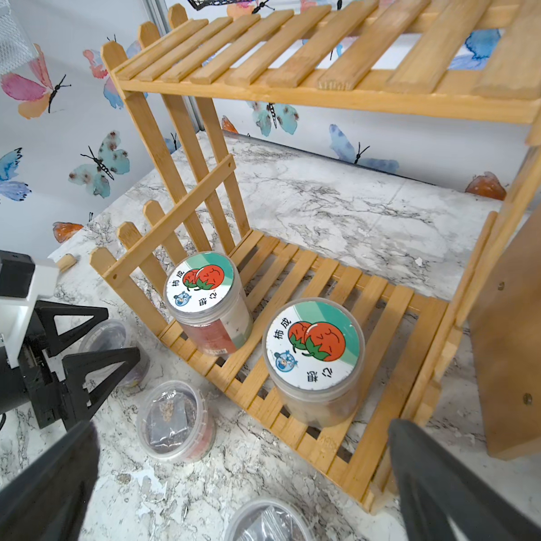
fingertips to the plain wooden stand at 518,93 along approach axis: 59 mm.
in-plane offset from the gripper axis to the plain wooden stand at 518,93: 98 mm right; 92 mm up.
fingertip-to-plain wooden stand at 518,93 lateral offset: 98 mm right.
